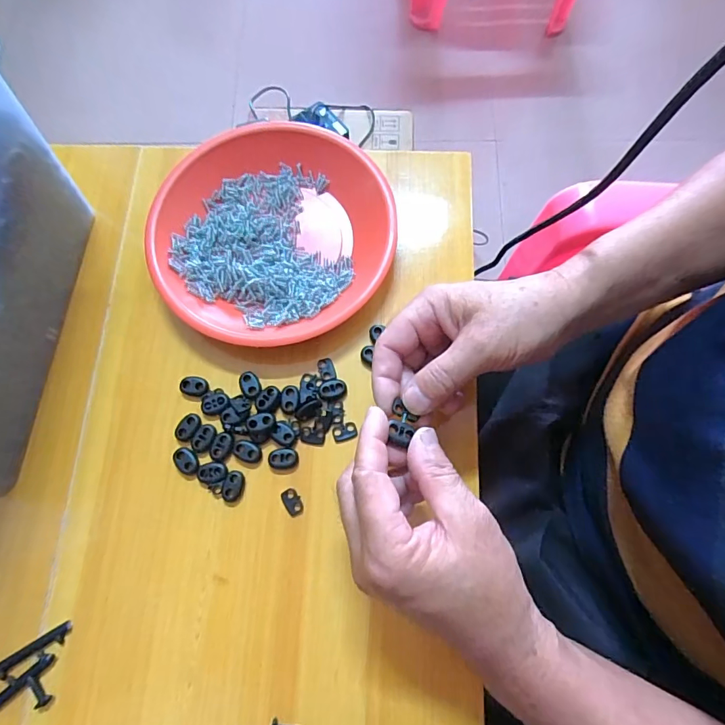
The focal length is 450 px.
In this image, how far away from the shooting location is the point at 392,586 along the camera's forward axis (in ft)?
0.703

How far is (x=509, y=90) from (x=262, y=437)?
1048 mm

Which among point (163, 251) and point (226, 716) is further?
point (163, 251)

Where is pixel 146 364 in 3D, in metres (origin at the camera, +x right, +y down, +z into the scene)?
(-0.168, 0.001, 0.349)

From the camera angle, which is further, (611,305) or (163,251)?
(163,251)

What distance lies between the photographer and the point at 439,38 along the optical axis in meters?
1.045

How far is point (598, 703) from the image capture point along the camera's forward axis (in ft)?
0.713

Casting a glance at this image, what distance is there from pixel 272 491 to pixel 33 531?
0.637ft

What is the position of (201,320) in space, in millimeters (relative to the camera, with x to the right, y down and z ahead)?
(-120, -31, 334)

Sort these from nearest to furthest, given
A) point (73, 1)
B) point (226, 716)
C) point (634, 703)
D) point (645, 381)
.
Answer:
point (634, 703) < point (226, 716) < point (645, 381) < point (73, 1)

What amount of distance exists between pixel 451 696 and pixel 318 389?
221mm

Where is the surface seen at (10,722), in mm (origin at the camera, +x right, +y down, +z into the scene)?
(-227, 233, 289)

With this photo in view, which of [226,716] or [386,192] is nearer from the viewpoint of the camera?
[226,716]

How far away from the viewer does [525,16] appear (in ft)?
3.521

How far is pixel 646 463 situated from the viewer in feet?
0.983

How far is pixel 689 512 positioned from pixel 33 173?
479mm

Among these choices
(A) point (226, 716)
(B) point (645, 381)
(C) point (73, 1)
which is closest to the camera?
(A) point (226, 716)

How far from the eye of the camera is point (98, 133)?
45.82 inches

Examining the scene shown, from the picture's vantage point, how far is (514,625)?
0.719ft

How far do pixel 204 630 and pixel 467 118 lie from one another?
1052 millimetres

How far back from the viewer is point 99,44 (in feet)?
3.887

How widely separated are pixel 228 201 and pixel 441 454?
0.907ft

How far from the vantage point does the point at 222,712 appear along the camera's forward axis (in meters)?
0.288
